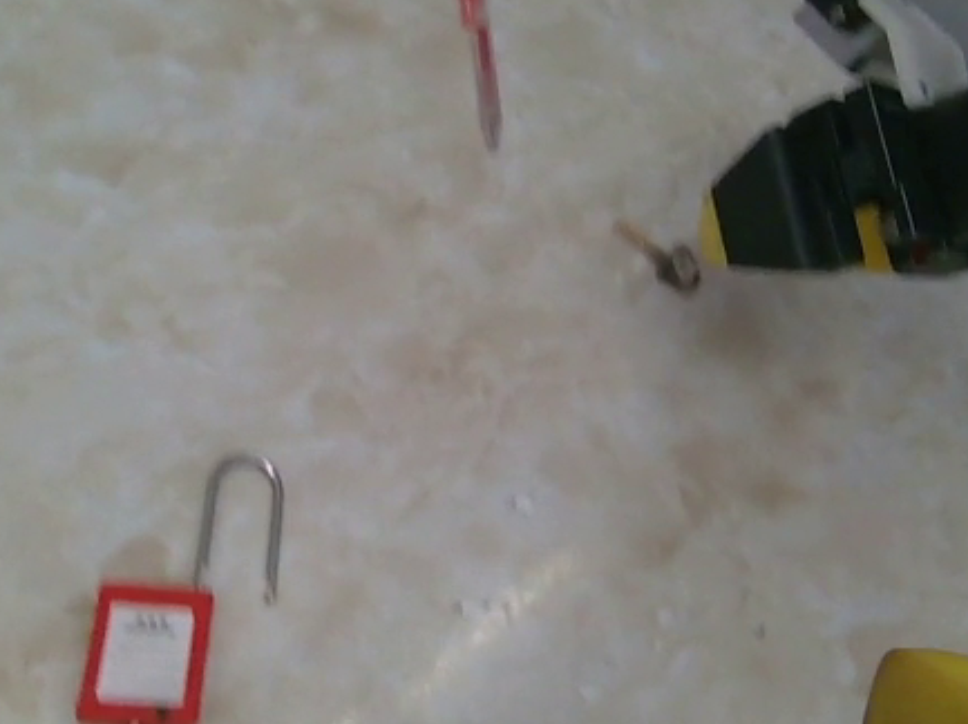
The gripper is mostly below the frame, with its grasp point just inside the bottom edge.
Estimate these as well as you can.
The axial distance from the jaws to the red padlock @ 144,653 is 0.149 m.
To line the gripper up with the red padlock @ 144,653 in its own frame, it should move 0.093 m to the left and 0.139 m down.
